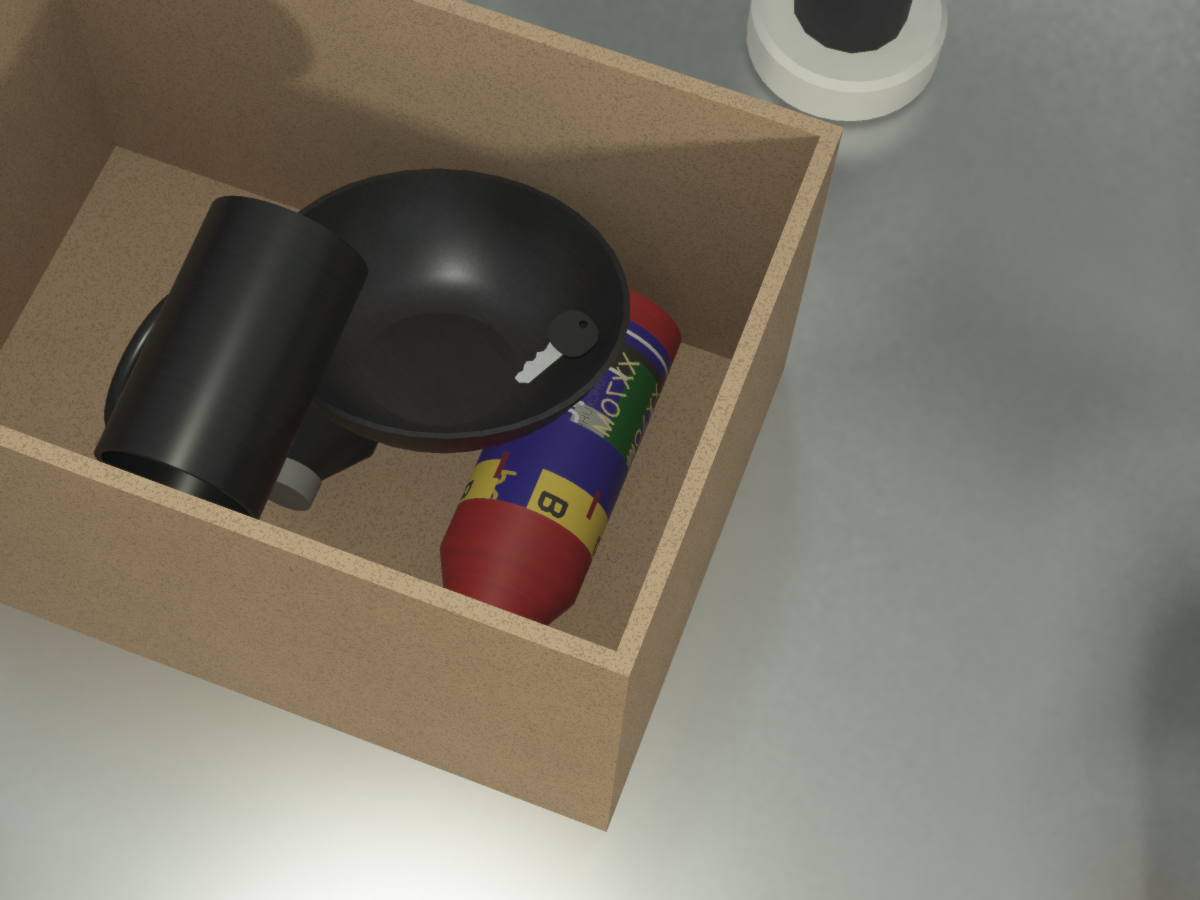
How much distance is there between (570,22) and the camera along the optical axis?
3.899 feet

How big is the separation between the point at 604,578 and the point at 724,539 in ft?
0.21

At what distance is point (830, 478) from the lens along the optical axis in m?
1.08

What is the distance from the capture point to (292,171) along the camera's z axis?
43.11 inches

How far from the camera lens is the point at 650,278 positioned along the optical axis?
1057 mm

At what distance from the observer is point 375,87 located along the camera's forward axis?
99.6 centimetres

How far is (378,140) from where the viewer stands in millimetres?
1037

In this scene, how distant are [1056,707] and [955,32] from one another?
1.284ft

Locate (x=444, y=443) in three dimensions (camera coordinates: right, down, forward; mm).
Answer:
(-65, -3, 901)

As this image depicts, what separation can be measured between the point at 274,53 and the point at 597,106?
0.17m

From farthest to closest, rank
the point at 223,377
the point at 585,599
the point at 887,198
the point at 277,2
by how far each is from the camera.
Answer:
the point at 887,198
the point at 585,599
the point at 277,2
the point at 223,377

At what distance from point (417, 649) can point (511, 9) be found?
462mm

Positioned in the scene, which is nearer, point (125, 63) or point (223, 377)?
point (223, 377)

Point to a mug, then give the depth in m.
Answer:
(232, 355), 0.843 m

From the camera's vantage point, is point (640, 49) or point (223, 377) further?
point (640, 49)

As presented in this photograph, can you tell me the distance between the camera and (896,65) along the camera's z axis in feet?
3.75

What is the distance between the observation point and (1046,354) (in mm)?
1111

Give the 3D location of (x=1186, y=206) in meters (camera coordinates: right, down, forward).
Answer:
(0.314, -0.130, 1.152)
